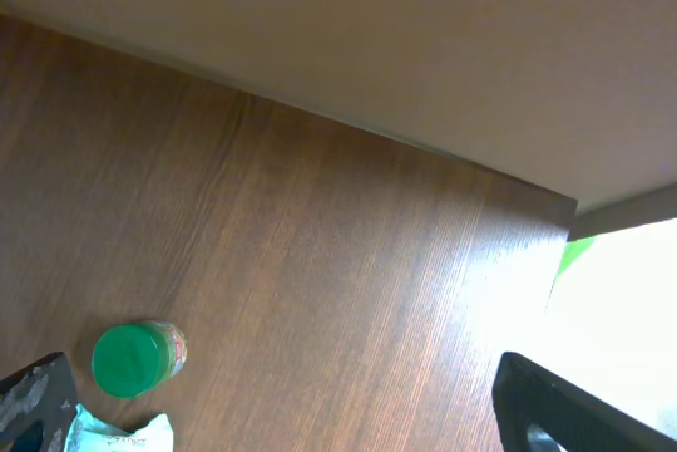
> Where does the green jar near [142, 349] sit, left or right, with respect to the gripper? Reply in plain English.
Easy: left.
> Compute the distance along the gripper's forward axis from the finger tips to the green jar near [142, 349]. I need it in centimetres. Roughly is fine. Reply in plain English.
Something like 22 cm.
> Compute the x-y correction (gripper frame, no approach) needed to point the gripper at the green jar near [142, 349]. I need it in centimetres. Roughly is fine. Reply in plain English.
Move the gripper 13 cm left and 19 cm down.
